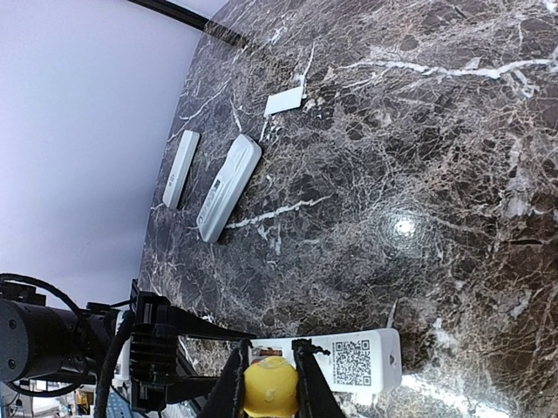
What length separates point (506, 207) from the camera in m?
0.123

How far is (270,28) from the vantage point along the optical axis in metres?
0.374

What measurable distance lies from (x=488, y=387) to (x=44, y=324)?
0.278 meters

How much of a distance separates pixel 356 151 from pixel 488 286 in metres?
0.134

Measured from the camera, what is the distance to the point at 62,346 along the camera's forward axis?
0.562ft

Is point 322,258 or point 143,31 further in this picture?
point 143,31

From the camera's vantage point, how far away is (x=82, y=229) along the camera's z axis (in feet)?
1.980

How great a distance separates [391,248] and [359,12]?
0.728 feet

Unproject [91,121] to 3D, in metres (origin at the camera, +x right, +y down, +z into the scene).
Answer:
(-0.425, -0.208, 0.597)

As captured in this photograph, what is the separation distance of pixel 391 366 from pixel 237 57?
0.462m

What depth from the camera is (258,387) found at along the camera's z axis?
6.9cm

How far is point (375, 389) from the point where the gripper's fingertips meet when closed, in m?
0.081

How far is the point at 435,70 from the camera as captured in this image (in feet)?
0.552

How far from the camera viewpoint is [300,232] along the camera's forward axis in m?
0.247

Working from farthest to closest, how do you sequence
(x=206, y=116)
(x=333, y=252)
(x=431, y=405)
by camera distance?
1. (x=206, y=116)
2. (x=333, y=252)
3. (x=431, y=405)

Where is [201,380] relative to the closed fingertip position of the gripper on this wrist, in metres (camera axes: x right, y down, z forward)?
(-0.055, 0.083, 0.111)

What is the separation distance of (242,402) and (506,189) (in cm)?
15.7

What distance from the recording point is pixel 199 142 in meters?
0.485

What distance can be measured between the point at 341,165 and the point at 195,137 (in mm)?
326

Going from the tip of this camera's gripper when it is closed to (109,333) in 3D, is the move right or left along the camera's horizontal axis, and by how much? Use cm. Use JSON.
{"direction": "left", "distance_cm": 13.0}

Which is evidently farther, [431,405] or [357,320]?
[357,320]

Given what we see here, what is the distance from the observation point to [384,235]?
18.4 centimetres

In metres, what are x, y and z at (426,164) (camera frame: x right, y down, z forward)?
(0.097, -0.028, 0.167)

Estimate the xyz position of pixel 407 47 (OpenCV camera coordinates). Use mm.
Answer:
(104, -124, 189)

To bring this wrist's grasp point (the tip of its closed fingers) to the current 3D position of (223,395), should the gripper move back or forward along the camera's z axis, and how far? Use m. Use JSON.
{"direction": "back", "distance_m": 0.029}

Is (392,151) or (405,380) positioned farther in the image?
(392,151)

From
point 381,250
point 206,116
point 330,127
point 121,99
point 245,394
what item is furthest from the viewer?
point 121,99
